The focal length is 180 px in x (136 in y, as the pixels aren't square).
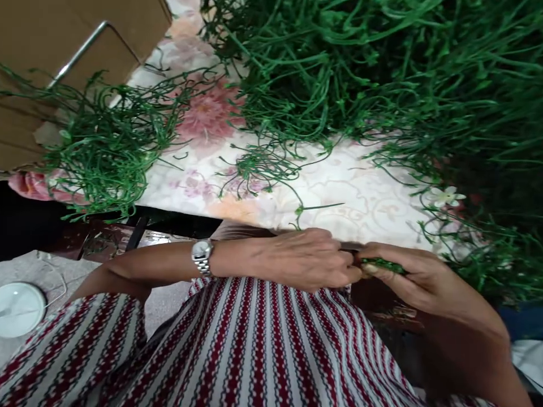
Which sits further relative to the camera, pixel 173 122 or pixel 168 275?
pixel 173 122

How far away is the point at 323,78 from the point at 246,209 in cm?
19.2

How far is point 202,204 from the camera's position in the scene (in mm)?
243

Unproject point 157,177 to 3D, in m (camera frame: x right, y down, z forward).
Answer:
(-0.167, -0.051, 0.242)

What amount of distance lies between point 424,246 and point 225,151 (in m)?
0.31

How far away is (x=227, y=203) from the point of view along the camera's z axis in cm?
24.3

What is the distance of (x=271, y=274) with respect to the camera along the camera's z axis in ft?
0.56

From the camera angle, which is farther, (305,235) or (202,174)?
(202,174)

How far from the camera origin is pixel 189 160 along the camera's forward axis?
9.77 inches

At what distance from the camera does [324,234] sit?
0.642 ft

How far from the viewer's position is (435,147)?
0.25 meters

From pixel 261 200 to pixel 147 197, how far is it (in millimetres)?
164

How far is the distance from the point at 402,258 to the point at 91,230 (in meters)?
0.76

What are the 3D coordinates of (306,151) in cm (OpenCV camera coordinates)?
(4.8, -9.7, 25.6)

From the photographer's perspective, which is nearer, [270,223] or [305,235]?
[305,235]

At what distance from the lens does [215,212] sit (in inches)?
9.52

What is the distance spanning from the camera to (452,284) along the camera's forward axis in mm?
177

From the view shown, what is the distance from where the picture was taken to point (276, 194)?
24.6 cm

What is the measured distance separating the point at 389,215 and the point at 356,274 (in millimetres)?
116

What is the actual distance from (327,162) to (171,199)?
228 millimetres

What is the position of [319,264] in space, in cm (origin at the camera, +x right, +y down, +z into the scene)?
(4.3, 7.3, 17.0)
